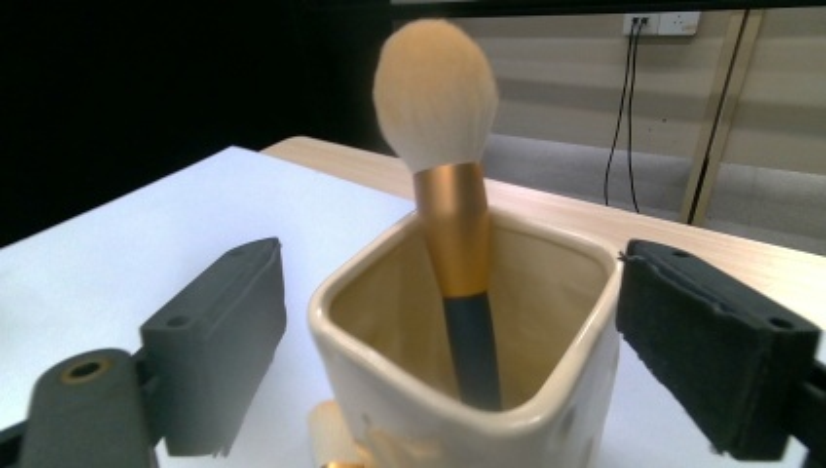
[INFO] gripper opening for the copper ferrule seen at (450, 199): 22 mm.
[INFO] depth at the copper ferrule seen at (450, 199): 143 mm.
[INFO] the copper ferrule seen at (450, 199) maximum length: 45 mm.
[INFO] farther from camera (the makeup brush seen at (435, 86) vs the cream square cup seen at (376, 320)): The cream square cup.
